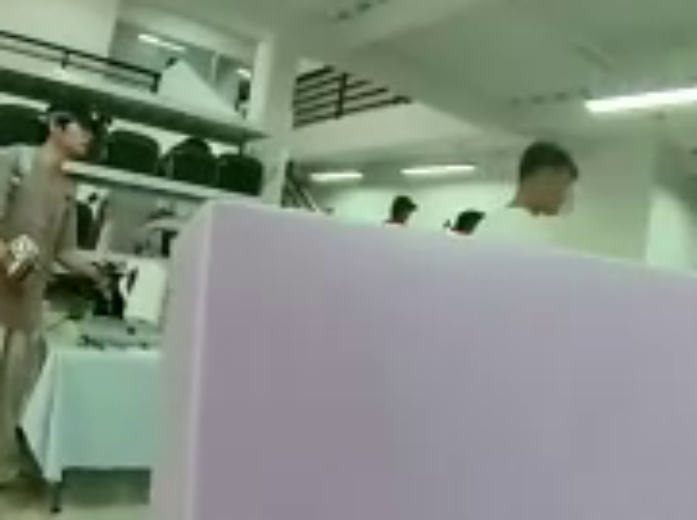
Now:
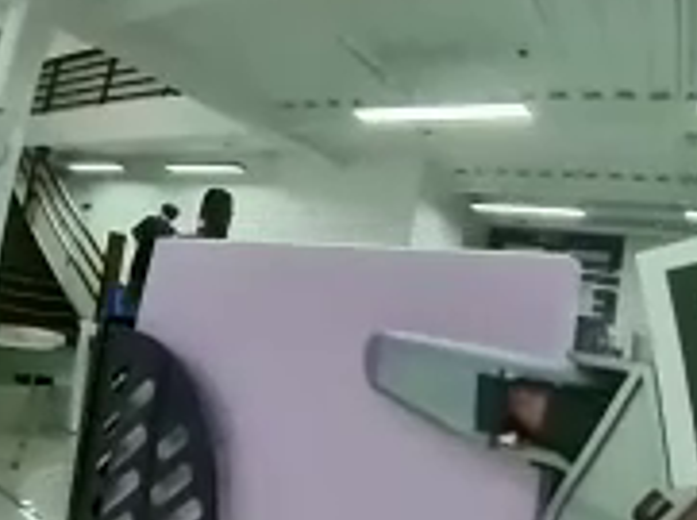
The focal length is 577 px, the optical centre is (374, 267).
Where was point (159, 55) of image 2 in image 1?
[393, 68]
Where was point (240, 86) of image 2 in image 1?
[470, 89]
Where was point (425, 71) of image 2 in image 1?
[651, 57]
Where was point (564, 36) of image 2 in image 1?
out of view
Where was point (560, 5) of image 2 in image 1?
out of view
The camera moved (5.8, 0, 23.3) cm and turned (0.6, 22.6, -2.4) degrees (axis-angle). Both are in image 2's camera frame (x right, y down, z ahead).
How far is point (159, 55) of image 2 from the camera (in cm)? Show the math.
Match in image 1: (393, 68)
Lens distortion: too large to triangulate
Depth by eye ≈ 378.1 cm
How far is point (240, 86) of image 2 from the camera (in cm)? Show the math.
Match in image 1: (470, 89)
Lens distortion: small
Corrected for the turn = (470, 89) rotated by (-0.6, -22.6, 2.4) degrees = (247, 93)
Shift in x = 247 − 240 = 7 px, too small to triangulate
Depth by eye ≈ 443.2 cm
